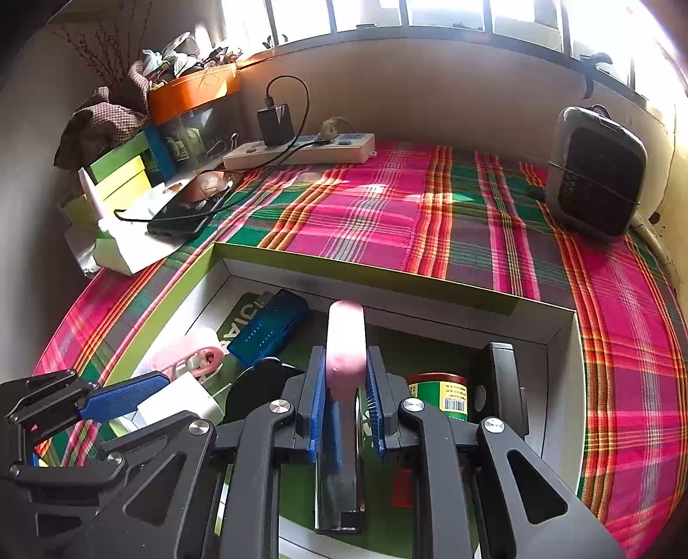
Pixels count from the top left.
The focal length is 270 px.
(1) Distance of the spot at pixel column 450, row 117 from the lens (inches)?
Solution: 13.7 in, roughly.
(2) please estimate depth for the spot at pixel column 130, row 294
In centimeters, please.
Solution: The spot at pixel column 130, row 294 sits about 21.2 cm away.
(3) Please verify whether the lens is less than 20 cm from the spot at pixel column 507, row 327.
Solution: Yes.
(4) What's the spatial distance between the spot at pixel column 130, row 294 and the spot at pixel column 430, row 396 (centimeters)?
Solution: Somewhere around 28.7 cm.
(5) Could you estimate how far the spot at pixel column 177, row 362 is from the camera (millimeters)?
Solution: The depth is 125 mm.
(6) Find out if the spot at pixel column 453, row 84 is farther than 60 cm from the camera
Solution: No.
